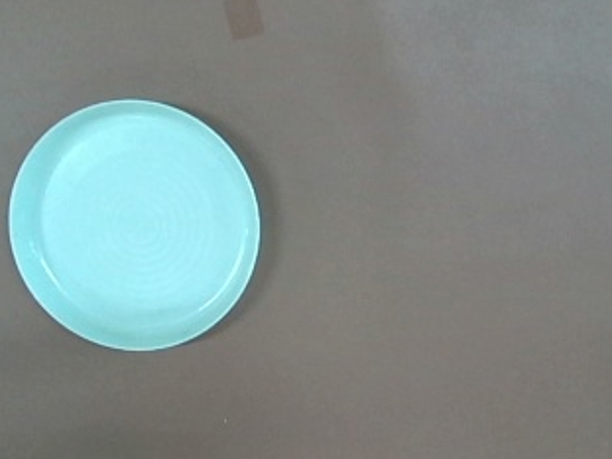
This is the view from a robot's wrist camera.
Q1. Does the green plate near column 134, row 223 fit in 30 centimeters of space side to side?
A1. Yes

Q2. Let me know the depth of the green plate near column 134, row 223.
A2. Somewhere near 57.3 centimeters.

